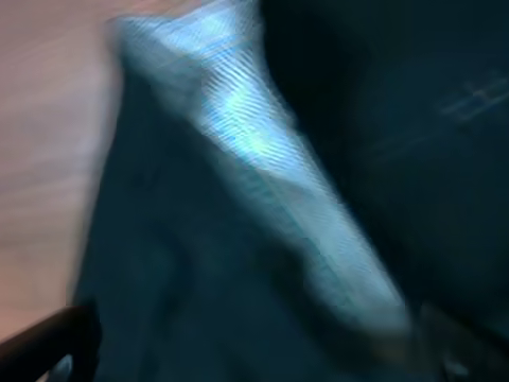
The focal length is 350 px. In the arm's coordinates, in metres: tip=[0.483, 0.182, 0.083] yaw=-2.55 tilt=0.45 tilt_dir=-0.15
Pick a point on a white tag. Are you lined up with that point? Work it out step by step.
White tag: pixel (269, 159)
Going straight down, the gripper lands at: (324, 236)
Gap right in the image ≈ -0.031 m
Gap up in the image ≈ 0.039 m
Image right, in the arm's axes = (cos(yaw), sin(yaw)) = (cos(-2.55), sin(-2.55)) = (-0.830, -0.558)
Image up, in the arm's axes = (-sin(yaw), cos(yaw)) = (0.558, -0.830)
Move = gap right × image right + gap up × image up = -0.031 × (-0.830, -0.558) + 0.039 × (0.558, -0.830) = (0.047, -0.015) m
Target = tip + move = (0.483, 0.182) + (0.047, -0.015) = (0.530, 0.167) m
Distance to move = √(0.047² + (-0.015)²) = 0.049 m
Lined up (within 0.02 m)? 0.049 ≥ 0.02, so no
